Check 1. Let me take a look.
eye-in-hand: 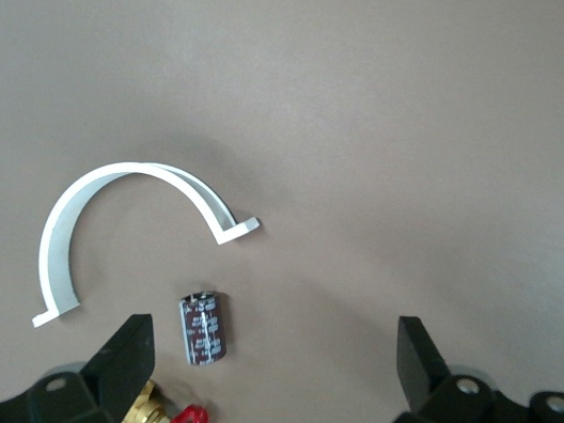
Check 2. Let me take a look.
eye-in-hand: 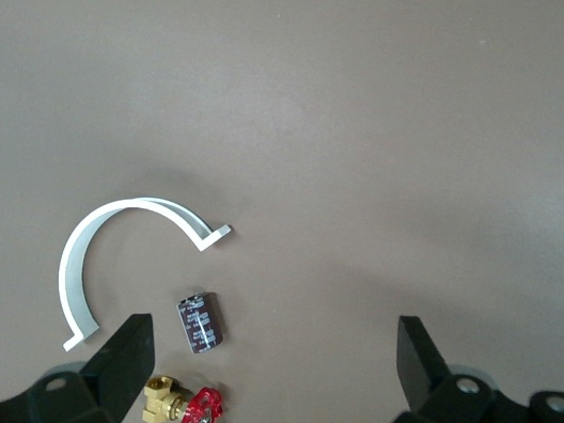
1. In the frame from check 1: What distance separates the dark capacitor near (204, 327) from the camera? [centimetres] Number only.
30.1
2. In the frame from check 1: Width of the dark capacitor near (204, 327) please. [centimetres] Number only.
2.8
